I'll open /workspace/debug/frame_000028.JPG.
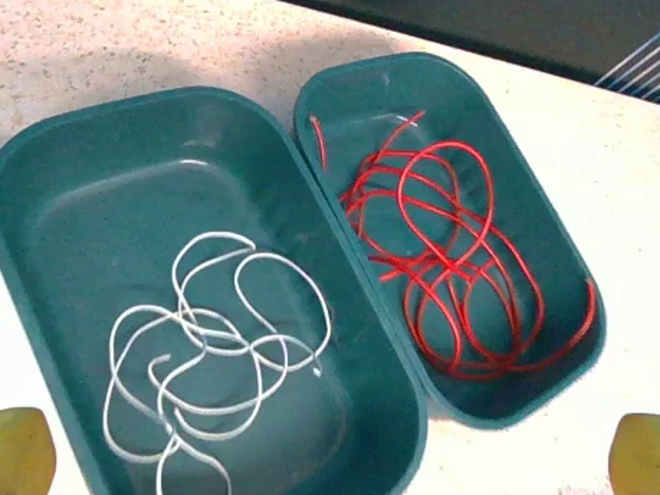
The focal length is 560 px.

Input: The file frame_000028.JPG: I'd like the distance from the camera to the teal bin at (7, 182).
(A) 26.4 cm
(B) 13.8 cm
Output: A
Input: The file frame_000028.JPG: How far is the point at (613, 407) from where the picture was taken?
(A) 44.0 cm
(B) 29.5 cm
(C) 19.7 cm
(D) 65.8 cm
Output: A
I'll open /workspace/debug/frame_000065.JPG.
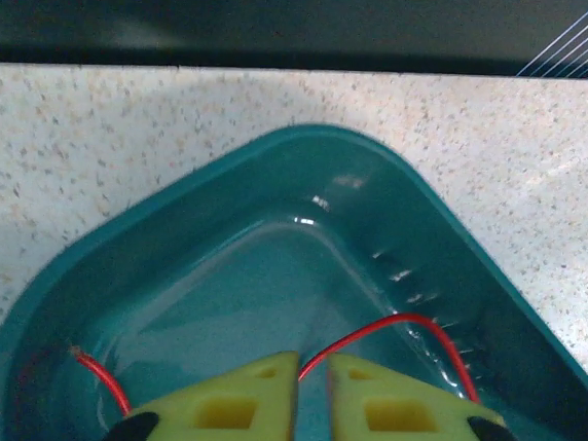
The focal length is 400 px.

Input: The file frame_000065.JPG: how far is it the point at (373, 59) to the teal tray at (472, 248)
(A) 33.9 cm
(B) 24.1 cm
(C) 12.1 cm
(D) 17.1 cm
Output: D
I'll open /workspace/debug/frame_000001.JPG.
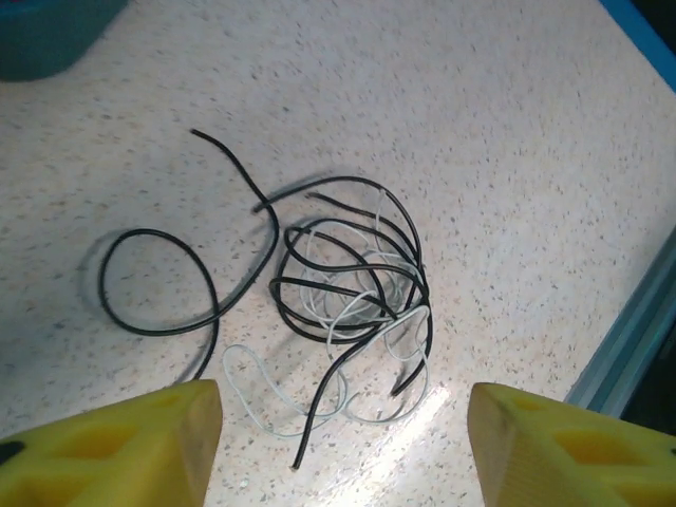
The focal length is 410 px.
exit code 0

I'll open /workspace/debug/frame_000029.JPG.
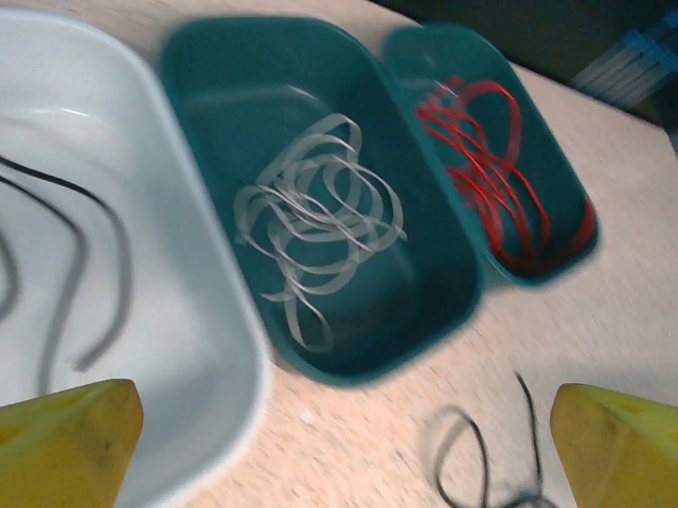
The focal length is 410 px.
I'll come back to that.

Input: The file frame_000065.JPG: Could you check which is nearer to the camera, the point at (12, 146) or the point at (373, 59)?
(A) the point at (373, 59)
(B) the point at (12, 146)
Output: B
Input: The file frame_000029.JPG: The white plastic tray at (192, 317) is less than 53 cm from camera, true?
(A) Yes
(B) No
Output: A
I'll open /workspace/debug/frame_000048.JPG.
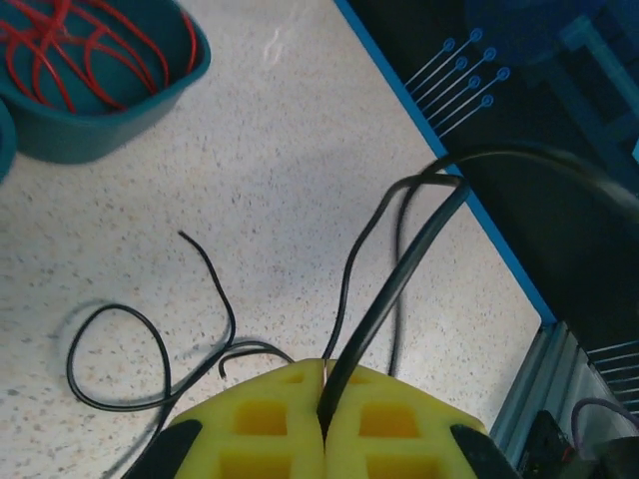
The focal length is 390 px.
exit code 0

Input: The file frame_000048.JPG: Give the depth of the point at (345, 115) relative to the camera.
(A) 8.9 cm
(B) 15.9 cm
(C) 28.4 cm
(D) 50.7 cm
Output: D
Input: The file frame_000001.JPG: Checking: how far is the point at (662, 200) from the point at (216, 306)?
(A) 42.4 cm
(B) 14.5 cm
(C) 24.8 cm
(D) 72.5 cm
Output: A
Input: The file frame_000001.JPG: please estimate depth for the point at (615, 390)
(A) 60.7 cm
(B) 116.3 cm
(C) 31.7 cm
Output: C
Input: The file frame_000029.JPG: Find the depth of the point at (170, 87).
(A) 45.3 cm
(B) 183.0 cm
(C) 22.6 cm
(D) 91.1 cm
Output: C
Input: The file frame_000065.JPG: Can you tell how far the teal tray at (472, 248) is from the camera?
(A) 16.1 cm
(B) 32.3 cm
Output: A
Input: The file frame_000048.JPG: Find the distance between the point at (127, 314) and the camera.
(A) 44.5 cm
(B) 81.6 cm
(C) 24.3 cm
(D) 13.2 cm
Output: C
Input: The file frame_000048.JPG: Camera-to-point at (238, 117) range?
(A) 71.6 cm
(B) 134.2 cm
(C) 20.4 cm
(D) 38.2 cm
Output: D
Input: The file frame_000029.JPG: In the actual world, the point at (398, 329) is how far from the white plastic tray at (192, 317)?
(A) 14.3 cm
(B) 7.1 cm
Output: A
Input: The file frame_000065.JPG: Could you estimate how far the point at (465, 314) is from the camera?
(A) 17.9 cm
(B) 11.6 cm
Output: A
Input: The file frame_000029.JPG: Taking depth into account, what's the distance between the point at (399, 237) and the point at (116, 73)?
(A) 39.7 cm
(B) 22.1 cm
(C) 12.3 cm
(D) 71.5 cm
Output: B
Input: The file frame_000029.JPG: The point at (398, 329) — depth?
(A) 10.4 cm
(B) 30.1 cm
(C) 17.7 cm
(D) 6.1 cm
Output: B
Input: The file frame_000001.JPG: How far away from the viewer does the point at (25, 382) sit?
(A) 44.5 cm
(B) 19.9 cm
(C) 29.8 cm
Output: B
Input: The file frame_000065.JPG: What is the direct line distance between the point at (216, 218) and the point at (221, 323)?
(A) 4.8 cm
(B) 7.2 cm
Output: A
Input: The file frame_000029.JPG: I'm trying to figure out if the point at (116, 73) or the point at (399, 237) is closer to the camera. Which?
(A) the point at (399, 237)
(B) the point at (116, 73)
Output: B
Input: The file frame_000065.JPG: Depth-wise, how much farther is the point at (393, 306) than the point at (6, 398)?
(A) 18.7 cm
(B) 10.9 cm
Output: B
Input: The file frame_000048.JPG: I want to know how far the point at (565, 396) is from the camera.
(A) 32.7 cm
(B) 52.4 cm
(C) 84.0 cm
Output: B
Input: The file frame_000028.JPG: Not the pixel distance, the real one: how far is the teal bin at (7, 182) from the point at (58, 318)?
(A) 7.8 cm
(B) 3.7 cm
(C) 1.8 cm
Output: A
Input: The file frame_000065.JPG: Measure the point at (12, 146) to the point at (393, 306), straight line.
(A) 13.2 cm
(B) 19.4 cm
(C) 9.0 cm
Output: B
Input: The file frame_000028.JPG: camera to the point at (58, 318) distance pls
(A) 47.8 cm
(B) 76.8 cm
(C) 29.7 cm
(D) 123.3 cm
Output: C
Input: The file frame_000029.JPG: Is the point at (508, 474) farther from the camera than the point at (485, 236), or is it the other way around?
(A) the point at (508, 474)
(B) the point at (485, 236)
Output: B
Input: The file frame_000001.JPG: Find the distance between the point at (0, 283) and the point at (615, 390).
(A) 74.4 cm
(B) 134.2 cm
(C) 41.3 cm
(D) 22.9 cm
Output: C
